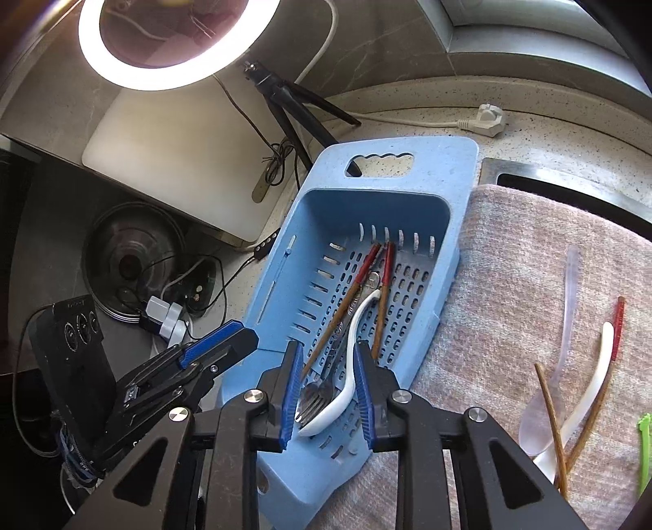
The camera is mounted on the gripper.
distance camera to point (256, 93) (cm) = 33.1
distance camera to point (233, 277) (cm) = 44.7
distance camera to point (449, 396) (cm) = 16.1
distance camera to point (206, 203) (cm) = 35.5
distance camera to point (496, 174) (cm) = 20.5
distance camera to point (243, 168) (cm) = 37.2
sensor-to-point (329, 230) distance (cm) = 29.1
